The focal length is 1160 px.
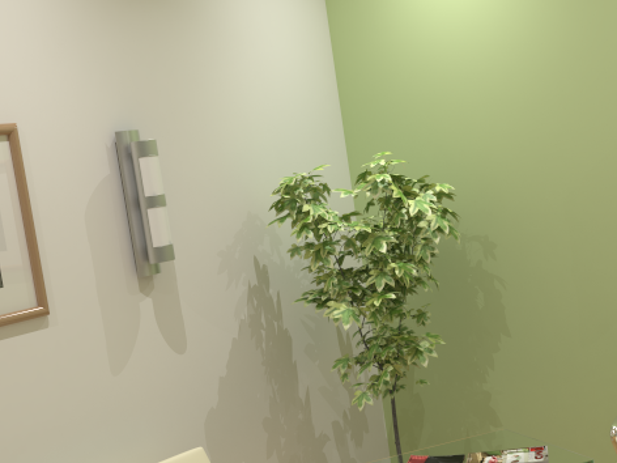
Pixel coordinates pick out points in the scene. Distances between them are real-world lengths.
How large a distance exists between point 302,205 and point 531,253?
114 cm

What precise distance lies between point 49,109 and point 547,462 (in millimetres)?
2314

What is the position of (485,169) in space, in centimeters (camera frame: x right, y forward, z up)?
(85, 552, 30)

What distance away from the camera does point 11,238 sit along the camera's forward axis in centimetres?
421

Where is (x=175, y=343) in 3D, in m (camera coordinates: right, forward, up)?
(-0.55, 4.83, -0.46)

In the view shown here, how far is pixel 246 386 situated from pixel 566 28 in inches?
84.8

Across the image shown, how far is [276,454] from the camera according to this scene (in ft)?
17.4

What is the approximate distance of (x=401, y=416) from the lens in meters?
5.98

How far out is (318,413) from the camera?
558 cm

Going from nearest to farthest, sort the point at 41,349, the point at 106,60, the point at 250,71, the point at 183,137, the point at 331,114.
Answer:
the point at 41,349 < the point at 106,60 < the point at 183,137 < the point at 250,71 < the point at 331,114

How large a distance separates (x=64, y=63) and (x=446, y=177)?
200 cm

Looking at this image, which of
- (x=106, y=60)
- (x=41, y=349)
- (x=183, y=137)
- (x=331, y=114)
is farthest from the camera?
(x=331, y=114)

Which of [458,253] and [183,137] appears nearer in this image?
[183,137]

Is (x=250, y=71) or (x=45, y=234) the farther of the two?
(x=250, y=71)

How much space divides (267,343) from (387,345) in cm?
55

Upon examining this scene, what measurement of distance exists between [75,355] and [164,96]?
1.18 m

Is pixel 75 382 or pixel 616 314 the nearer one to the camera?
pixel 75 382

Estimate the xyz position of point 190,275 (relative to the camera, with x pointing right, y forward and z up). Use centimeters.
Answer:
(-50, 494, -19)

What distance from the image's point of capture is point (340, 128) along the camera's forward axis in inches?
234

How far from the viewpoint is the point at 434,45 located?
560cm

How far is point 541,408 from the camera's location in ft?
18.1

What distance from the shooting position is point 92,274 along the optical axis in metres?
4.50

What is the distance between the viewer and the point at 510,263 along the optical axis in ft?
18.1
